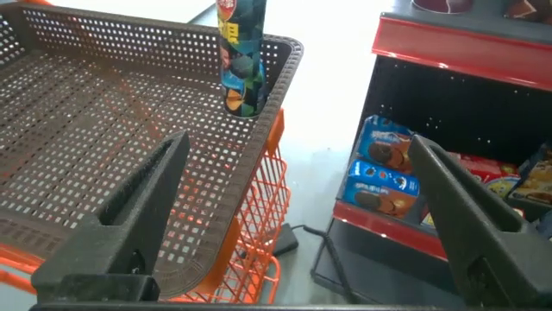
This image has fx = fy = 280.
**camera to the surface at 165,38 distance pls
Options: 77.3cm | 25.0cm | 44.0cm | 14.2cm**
44.0cm

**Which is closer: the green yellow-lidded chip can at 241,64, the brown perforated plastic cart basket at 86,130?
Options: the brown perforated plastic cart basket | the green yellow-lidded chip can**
the green yellow-lidded chip can

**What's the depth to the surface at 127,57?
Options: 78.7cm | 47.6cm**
47.6cm

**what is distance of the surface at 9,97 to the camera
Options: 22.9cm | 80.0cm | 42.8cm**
42.8cm

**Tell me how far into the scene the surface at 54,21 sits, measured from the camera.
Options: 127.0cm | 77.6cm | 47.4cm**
47.4cm

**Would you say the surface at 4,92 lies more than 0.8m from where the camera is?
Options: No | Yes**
No

